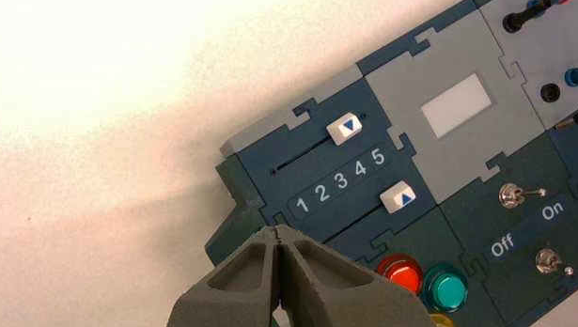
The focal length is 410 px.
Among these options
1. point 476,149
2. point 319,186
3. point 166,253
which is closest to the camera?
point 319,186

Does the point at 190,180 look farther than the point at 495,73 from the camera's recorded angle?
Yes

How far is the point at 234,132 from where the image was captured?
0.340 meters

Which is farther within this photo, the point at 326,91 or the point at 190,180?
the point at 190,180

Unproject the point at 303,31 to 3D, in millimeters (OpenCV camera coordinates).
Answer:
(11, -115, 358)

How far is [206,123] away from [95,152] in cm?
9.2

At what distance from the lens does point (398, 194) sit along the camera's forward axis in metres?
0.261

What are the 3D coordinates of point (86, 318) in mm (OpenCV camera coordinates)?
(-160, 123, 305)

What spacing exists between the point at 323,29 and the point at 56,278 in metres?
0.304

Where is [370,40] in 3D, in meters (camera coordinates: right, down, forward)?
(0.072, -0.109, 0.372)

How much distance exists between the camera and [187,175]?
32.9cm

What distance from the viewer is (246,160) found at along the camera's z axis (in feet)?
0.831

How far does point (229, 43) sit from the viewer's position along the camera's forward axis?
0.342 metres

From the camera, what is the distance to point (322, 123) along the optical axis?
0.874ft

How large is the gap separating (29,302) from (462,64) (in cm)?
36.6

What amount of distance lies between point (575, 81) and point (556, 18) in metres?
0.047

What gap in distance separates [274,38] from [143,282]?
231 millimetres

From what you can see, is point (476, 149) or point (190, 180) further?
point (190, 180)

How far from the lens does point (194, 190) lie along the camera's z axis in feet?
1.081

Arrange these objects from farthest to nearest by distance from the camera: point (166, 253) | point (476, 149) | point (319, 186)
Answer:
point (166, 253) > point (476, 149) > point (319, 186)

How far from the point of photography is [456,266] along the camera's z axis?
0.285m

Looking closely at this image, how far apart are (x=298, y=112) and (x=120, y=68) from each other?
0.160 metres

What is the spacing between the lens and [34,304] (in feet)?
0.971
